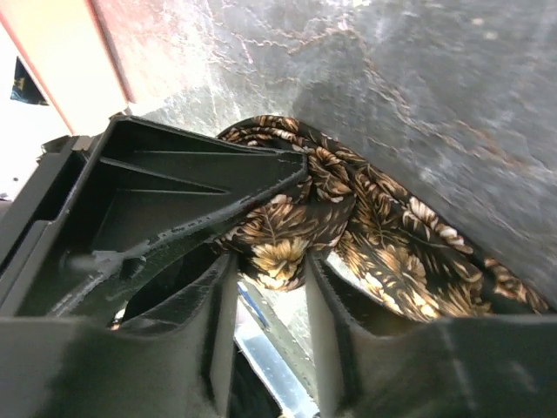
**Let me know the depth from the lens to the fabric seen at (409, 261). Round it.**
12 cm or so.

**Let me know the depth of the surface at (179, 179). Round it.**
13 cm or so.

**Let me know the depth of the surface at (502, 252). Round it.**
10 cm or so.

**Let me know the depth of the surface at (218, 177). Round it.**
14 cm or so.

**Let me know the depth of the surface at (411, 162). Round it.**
11 cm or so.

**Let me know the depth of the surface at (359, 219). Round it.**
14 cm or so.

